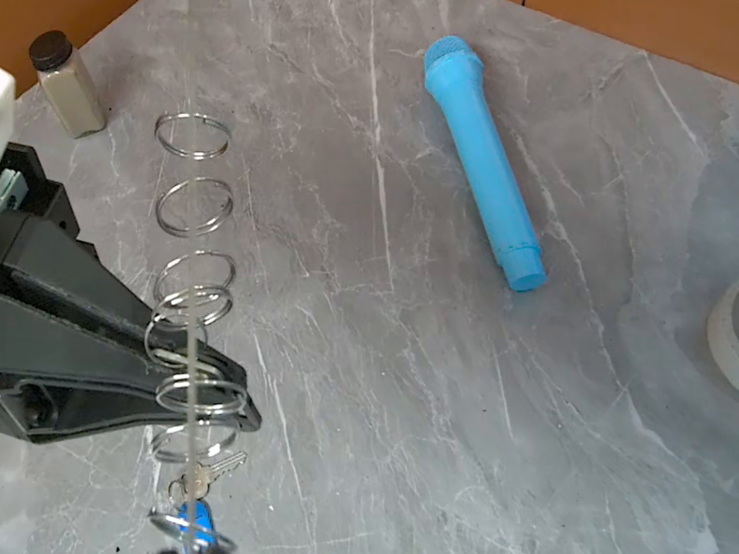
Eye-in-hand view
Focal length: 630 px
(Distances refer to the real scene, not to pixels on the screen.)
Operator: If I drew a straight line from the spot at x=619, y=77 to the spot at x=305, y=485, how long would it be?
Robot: Between the spot at x=619, y=77 and the spot at x=305, y=485, the distance is 43.3 centimeters.
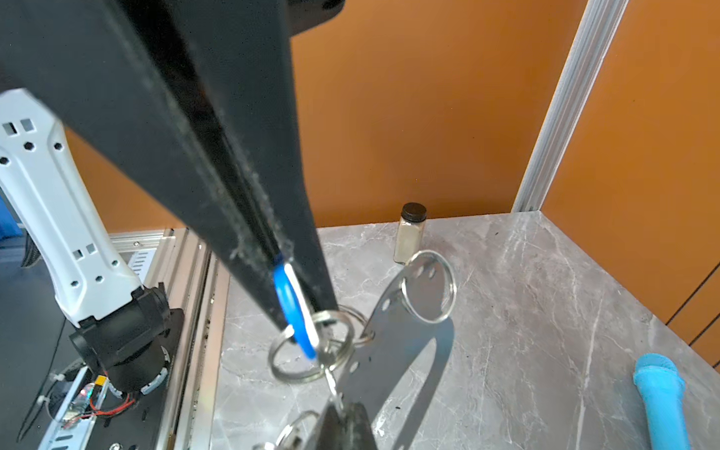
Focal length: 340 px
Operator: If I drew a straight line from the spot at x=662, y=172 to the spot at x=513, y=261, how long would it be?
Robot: Between the spot at x=662, y=172 and the spot at x=513, y=261, the distance is 26.0 centimeters.
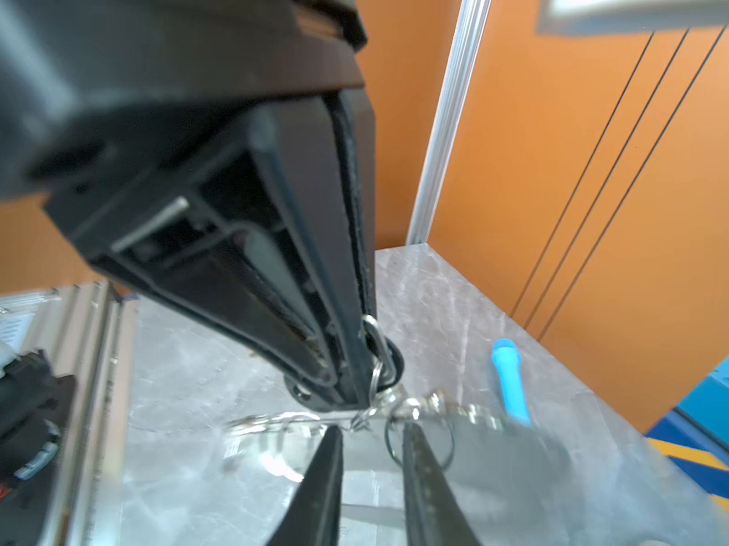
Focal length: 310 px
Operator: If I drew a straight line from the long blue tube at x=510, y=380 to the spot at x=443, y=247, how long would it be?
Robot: Between the long blue tube at x=510, y=380 and the spot at x=443, y=247, the distance is 41.8 centimeters.
